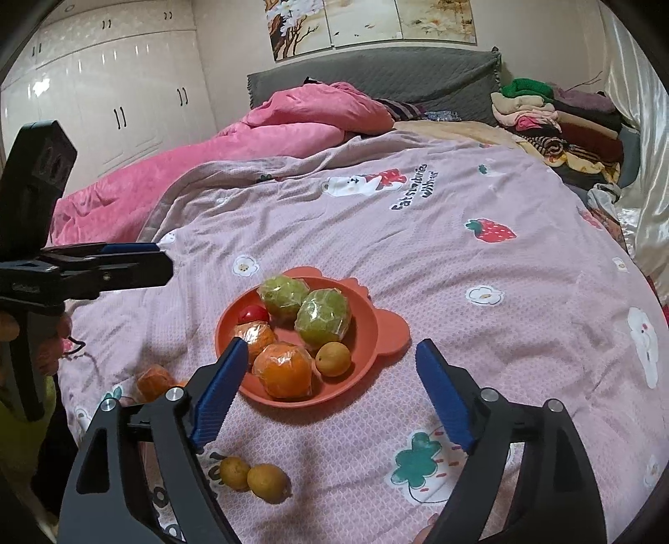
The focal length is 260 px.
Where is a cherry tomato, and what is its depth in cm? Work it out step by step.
Location: (254, 312)
Edges: (238, 314), (268, 313)
Size in the image = √((268 − 238)² + (314 − 313)²) = 30 px
Real size ≈ 2.8 cm
Distance = focal length × real size ÷ size in the image = 260 × 2.8 ÷ 30 = 24.3 cm
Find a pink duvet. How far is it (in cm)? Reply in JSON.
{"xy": [307, 119], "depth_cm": 79.6}
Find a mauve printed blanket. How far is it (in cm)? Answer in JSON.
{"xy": [468, 239], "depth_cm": 27.4}
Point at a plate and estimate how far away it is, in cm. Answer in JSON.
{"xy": [377, 333], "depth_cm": 18.7}
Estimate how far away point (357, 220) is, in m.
0.346
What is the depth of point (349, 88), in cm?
110.6
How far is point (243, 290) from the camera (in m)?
0.276
